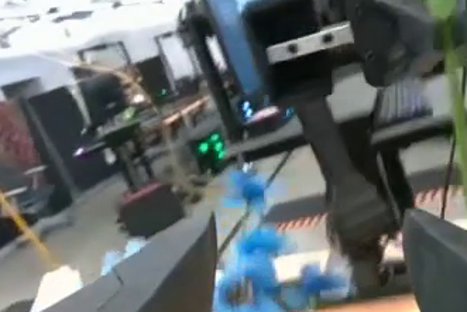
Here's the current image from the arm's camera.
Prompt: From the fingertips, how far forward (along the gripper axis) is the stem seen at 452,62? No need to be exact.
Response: 11 centimeters

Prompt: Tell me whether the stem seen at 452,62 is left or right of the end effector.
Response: Right

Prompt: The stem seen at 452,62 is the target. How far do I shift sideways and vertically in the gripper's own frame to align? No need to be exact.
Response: Right: 7 centimeters / up: 2 centimeters

